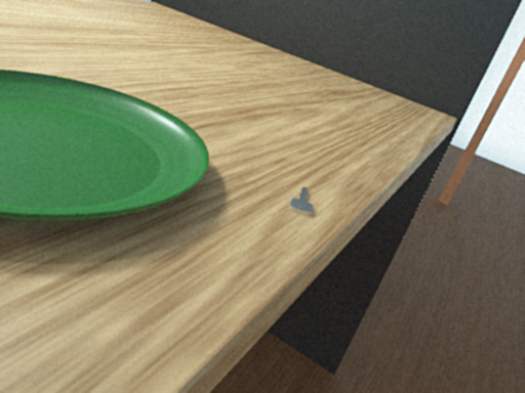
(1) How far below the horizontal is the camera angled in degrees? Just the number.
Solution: 26
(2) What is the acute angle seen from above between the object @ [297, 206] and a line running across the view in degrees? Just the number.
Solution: 79
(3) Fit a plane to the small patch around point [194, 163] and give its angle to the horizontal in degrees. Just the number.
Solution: 29
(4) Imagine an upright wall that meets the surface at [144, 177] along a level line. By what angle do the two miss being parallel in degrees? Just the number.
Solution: 90
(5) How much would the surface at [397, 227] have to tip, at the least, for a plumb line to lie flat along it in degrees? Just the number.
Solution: 0
